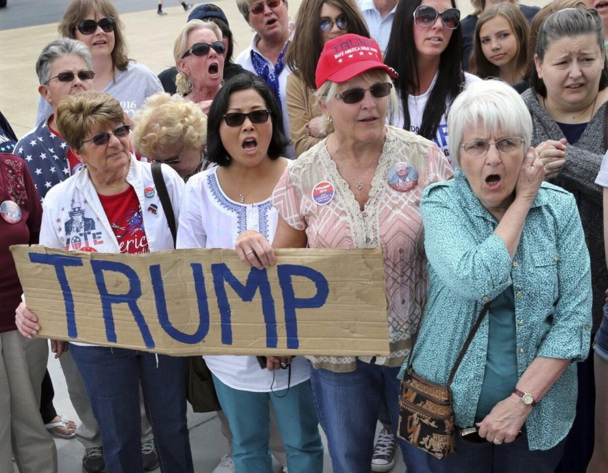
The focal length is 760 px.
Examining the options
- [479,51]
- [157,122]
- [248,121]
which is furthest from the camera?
[479,51]

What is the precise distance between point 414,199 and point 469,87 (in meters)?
0.44

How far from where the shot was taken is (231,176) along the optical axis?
10.6 ft

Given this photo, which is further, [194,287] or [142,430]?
[142,430]

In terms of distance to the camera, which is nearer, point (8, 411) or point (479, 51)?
point (8, 411)

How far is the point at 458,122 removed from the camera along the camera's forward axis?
2451 millimetres

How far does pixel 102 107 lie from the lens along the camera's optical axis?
131 inches

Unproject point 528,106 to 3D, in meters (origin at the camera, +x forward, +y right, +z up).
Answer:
(3.25, 0.95, 0.55)

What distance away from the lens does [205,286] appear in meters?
2.83

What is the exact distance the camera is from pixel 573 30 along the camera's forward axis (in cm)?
312

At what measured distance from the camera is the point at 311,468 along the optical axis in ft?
10.9

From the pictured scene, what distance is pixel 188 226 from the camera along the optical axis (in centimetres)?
318

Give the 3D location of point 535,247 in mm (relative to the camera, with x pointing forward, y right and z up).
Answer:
(2410, 731, -35)

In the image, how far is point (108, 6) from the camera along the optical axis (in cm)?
515

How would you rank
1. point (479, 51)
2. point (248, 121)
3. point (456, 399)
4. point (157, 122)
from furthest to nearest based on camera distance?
point (479, 51), point (157, 122), point (248, 121), point (456, 399)

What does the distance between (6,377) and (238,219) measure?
1.47 meters

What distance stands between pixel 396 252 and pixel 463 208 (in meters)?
0.32

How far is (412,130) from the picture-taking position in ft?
11.8

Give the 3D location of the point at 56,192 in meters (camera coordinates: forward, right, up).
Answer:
(3.37, -1.09, 0.19)

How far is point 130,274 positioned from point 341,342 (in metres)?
0.86

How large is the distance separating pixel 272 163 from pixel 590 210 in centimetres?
132

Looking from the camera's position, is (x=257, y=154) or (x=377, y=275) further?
(x=257, y=154)

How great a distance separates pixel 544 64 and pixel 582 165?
51 cm
